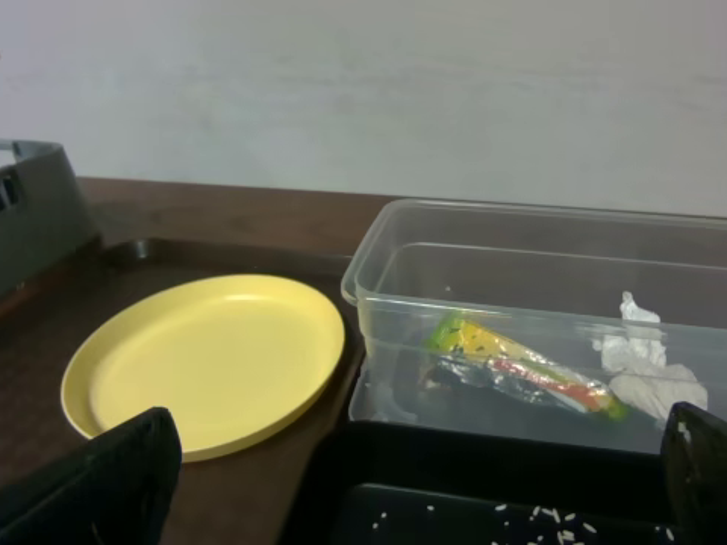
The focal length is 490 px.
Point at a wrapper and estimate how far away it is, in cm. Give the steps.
Location: (483, 356)
Edges: (432, 334), (596, 413)
Span in pixels = √((596 − 432)² + (413 − 334)²) = 182 px
Real span ≈ 10.5 cm
Distance from the camera = focal length × real span / span in pixels = 490 × 10.5 / 182 = 28.3 cm
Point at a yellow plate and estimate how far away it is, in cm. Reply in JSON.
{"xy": [221, 350], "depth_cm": 36.5}
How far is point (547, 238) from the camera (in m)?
0.347
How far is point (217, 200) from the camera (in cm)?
62.0
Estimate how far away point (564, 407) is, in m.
0.286
